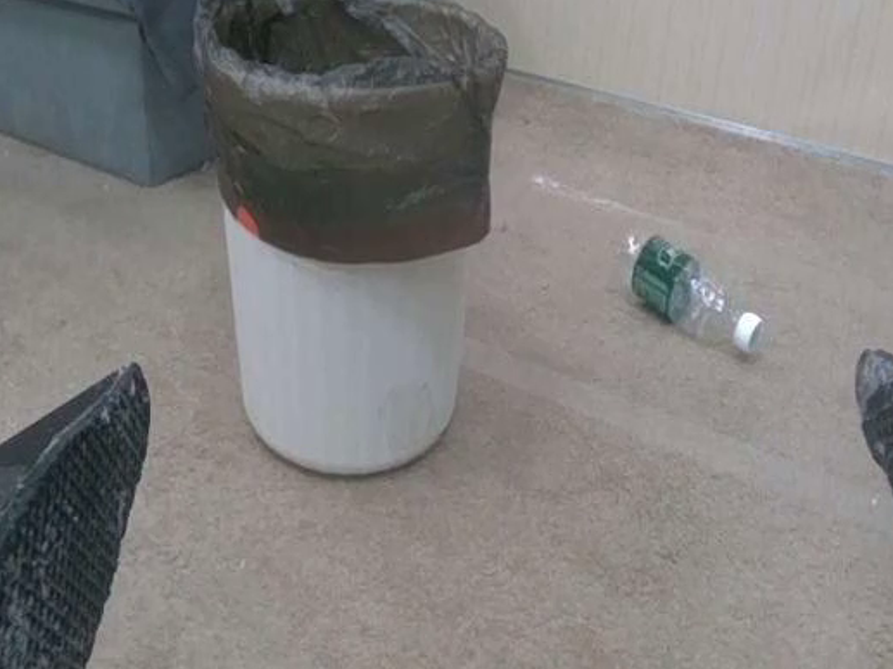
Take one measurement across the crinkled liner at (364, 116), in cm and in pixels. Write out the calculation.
Actual size ≈ 20.2 cm
Edges: (207, 100), (488, 130)
Size in the image = √((488 - 207)² + (130 - 100)²) = 283 px
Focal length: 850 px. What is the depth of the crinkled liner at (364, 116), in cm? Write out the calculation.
Distance = focal length · actual size / size in the image = 850 · 20.2 / 283 = 60.7 cm
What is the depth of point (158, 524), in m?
0.653
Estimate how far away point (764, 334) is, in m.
0.955
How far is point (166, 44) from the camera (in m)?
1.033
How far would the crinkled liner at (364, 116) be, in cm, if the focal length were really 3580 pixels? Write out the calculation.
Distance = focal length · actual size / size in the image = 3580 · 20.2 / 283 = 255.5 cm
